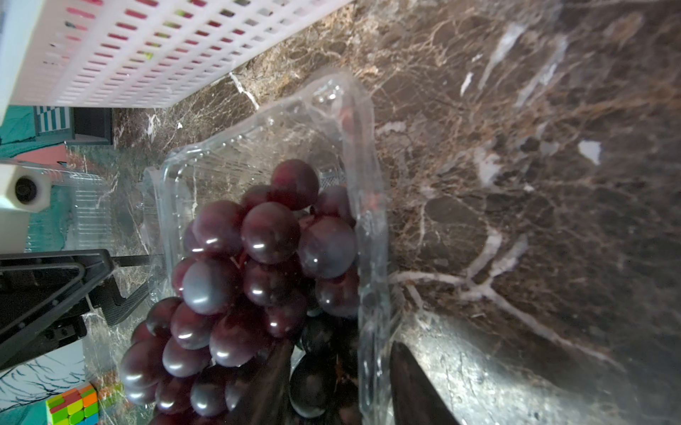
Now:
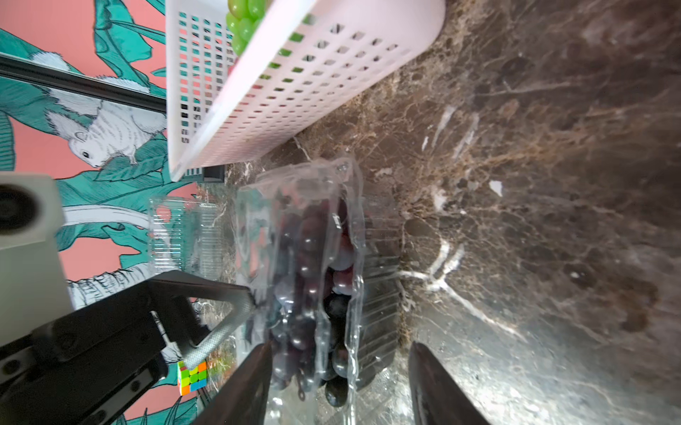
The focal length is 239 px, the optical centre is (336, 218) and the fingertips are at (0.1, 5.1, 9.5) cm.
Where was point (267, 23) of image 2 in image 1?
out of view
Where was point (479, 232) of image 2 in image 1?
[555, 217]
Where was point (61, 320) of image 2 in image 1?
out of view
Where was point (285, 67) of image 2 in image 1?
out of view
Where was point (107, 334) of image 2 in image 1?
out of view
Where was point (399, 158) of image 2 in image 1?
[419, 106]
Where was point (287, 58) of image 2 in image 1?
out of view
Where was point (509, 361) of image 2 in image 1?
[593, 397]
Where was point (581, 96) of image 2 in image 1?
out of view
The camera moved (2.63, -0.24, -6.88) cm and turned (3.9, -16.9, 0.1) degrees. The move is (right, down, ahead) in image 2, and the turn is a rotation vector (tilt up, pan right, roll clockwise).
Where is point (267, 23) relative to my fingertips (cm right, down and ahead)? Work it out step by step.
Same point in image 1: out of view, so can't triangulate
Depth by eye ≈ 9.1 cm
Right of the camera ≈ -2.7 cm
Down from the camera ≈ -7.0 cm
From the fingertips = (right, down, depth) - fingertips = (-2.7, -7.0, 9.1) - (0.1, 5.1, 9.5) = (-2.8, -12.1, -0.4) cm
Would the fingertips close on that exact spot? no
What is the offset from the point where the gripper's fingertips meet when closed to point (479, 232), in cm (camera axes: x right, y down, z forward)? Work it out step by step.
Same point in image 1: (555, 217)
Lens distortion: small
Corrected for the turn = (555, 217) rotated by (-3.9, 16.9, -0.1) degrees = (741, 236)
Parallax in x = 741 - 479 = 262 px
Pixels from centre = 741 - 336 = 405 px
Depth = (focal length × move right - pixels from centre × move ahead) / parallax = (239 × 2.63 - 405 × (-6.88)) / 262 = (628.57 - (-2786.4)) / 262 = 3414.97 / 262 = 13.0 cm
Right of the camera = (x - centre x) × depth / focal length = (479 - 336) × 13.0 / 239 = 7.8 cm
Down from the camera = (y - centre y) × depth / focal length = (232 - 218) × 13.0 / 239 = 0.8 cm
From the fingertips = (right, down, depth) - fingertips = (7.8, 0.8, 13.0) - (0.1, 5.1, 9.5) = (7.7, -4.3, 3.5) cm
Would the fingertips close on that exact spot? no
